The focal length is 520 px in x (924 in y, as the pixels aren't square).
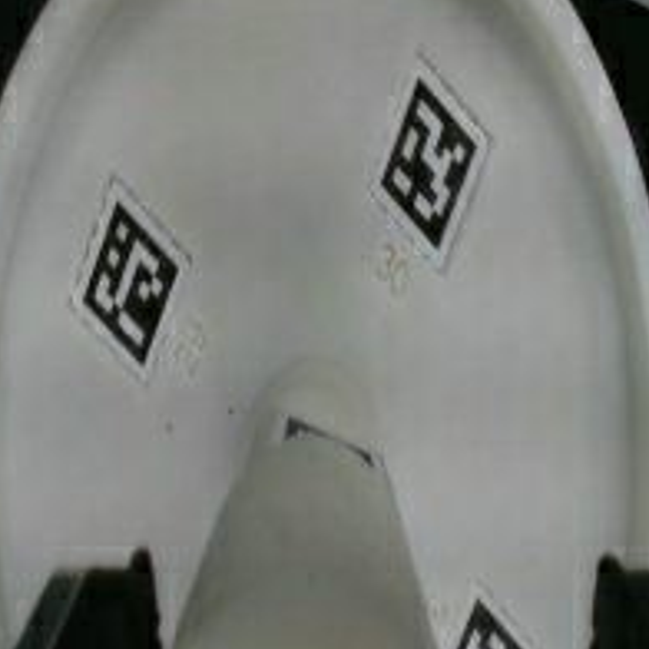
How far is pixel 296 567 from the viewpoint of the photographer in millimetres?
68

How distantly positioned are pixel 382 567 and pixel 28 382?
0.392ft

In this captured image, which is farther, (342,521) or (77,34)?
(77,34)

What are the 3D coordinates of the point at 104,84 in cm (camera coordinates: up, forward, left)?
(3.7, 14.5, 6.0)

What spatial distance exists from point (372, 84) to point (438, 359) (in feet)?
0.158

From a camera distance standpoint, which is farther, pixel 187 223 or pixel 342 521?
pixel 187 223

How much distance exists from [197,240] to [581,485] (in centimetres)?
11.9

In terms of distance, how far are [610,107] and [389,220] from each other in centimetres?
6.0

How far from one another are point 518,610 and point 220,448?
0.093m

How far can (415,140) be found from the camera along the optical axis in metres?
0.147

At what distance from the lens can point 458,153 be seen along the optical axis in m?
0.147

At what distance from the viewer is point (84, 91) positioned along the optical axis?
0.473 ft

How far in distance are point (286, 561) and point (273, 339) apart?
0.084 metres

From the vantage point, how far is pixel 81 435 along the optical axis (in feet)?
0.500

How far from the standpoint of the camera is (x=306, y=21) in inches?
5.70

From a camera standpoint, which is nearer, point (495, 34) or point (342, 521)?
point (342, 521)

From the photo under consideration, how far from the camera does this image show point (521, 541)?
155 mm

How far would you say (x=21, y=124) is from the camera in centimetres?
13.8

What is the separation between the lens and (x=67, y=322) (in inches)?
5.91

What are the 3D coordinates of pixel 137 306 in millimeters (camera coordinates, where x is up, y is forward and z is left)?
(3, 150, 53)

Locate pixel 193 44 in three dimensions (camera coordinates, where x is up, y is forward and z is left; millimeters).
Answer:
(43, 145, 36)
